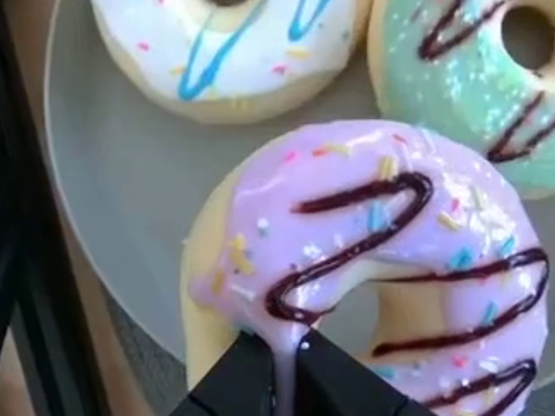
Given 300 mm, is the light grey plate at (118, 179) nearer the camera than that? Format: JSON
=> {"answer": true}
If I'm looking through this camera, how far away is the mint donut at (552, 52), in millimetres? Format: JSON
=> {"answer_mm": 161}
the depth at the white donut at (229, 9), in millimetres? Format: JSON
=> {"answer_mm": 160}
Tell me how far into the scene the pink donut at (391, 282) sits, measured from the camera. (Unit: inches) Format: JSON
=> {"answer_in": 4.5}
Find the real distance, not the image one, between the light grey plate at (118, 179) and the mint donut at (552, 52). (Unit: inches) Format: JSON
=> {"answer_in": 5.1}
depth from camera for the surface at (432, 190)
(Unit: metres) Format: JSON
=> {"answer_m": 0.107}
